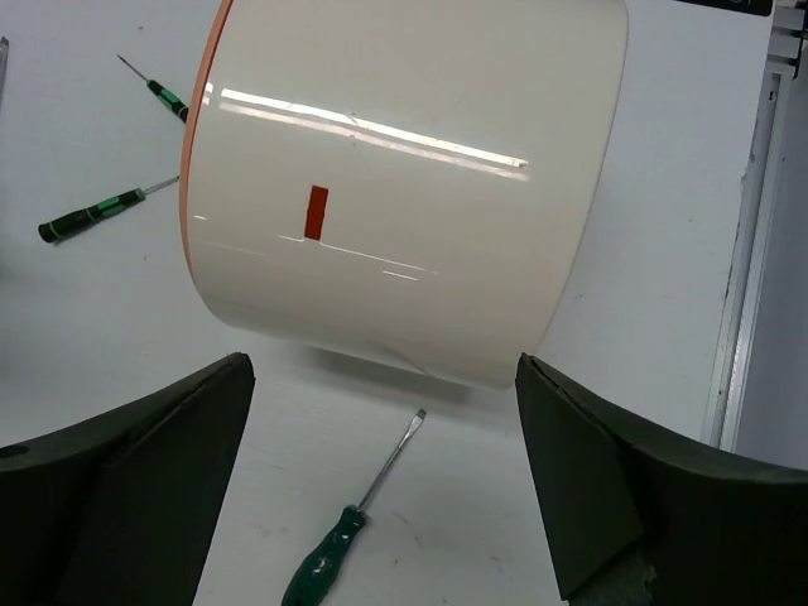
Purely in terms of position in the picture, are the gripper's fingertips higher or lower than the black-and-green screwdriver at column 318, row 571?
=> higher
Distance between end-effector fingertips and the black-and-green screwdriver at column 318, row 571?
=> 0.323 meters
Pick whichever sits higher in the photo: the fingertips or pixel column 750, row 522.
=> the fingertips
